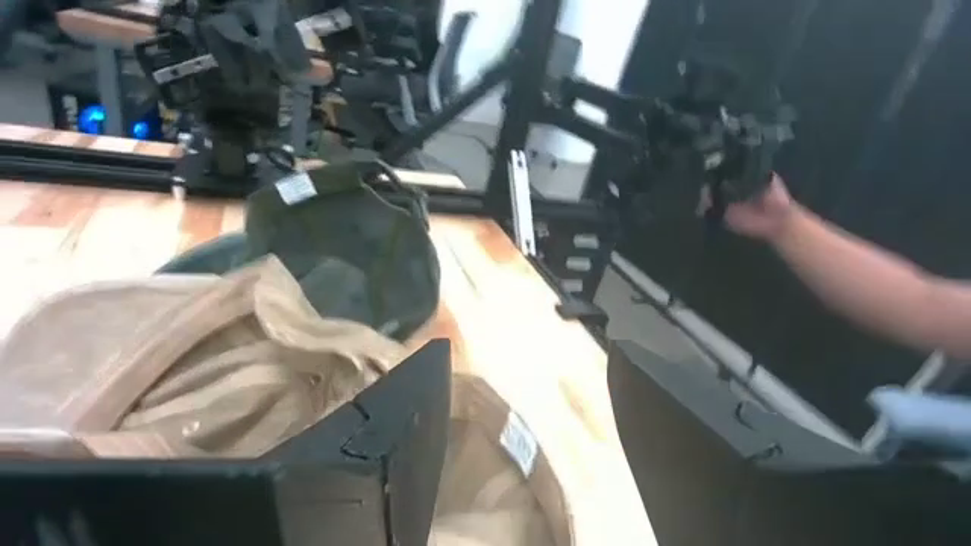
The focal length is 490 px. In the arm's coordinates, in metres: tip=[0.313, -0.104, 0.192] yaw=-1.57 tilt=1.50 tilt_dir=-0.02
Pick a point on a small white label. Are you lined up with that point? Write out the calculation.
Small white label: at (519, 443)
Going straight down, the gripper lands: below the image
Error right in the image ≈ 0.035 m
Error up in the image ≈ 0.127 m
Image right, in the arm's axes = (cos(yaw), sin(yaw)) = (cos(-1.57), sin(-1.57)) = (0.001, -1.000)
Image up, in the arm's axes = (-sin(yaw), cos(yaw)) = (1.000, 0.001)
Move = error right * image right + error up * image up = 0.035 * (0.001, -1.000) + 0.127 * (1.000, 0.001) = (0.127, -0.035) m
New position = tip + move = (0.313, -0.104) + (0.127, -0.035) = (0.440, -0.139) m
Distance to move = sqrt(0.127^2 + (-0.035)^2) = 0.132 m
Lined up (within 0.02 m)? 0.132 >= 0.02, so no
